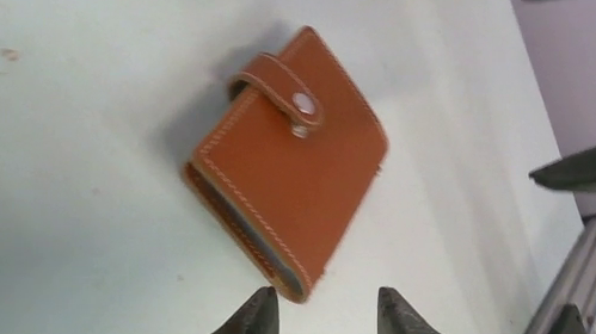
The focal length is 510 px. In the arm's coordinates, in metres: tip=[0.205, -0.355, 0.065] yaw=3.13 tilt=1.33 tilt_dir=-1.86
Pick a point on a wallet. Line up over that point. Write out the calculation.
Wallet: at (282, 168)
Going straight down, the gripper lands at: (205, 323)
Offset right in the image: about 0.015 m
Offset up in the image: about 0.060 m
Image right, in the arm's axes = (cos(yaw), sin(yaw)) = (cos(3.13), sin(3.13)) = (-1.000, 0.012)
Image up, in the arm's axes = (-sin(yaw), cos(yaw)) = (-0.012, -1.000)
Move = offset right * image right + offset up * image up = 0.015 * (-1.000, 0.012) + 0.060 * (-0.012, -1.000) = (-0.016, -0.060) m
New position = tip + move = (0.205, -0.355) + (-0.016, -0.060) = (0.189, -0.415) m
Length of the move = sqrt((-0.016)^2 + (-0.060)^2) = 0.062 m
Lined up before the move (within 0.02 m)? 0.062 >= 0.02, so no
